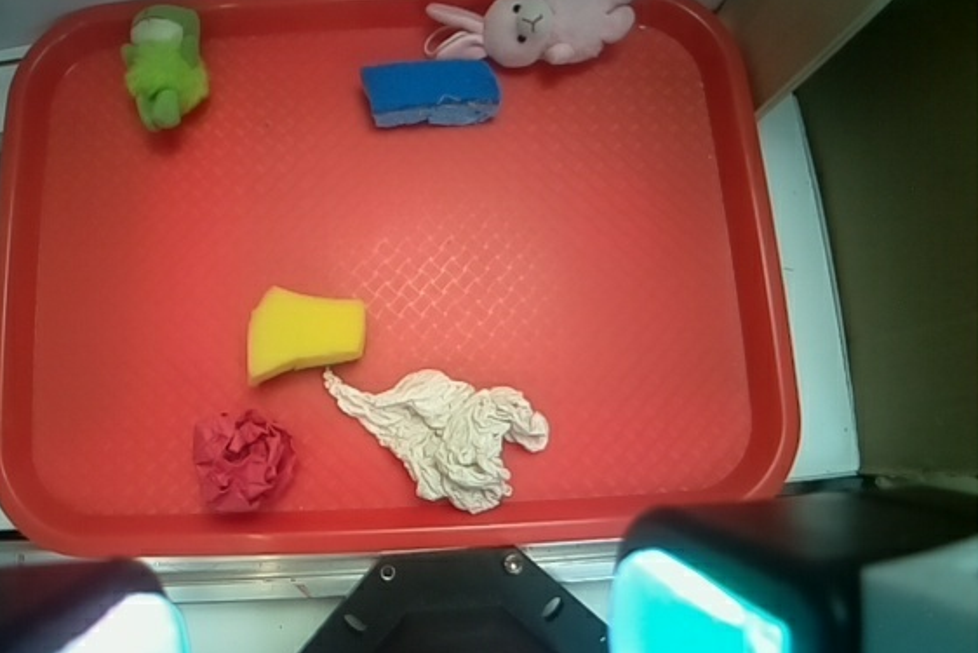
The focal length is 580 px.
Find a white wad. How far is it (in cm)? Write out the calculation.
Position in the image: (448, 430)
Endpoints: (416, 491), (443, 376)
Apparent span = sqrt((443 - 416)**2 + (491 - 376)**2) = 118 px
Actual span ~ 5.6 cm
Depth = focal length * actual span / apparent span = 580 * 5.6 / 118 = 27.5 cm
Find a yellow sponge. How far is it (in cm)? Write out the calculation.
Position in the image: (305, 331)
Endpoints: (247, 336), (364, 336)
Apparent span = 364 - 247 = 117 px
Actual span ~ 5.4 cm
Depth = focal length * actual span / apparent span = 580 * 5.4 / 117 = 26.8 cm
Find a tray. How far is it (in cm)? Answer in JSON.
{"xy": [625, 197], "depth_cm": 31.7}
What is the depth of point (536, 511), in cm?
28.3
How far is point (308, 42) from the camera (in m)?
0.326
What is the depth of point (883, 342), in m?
0.296
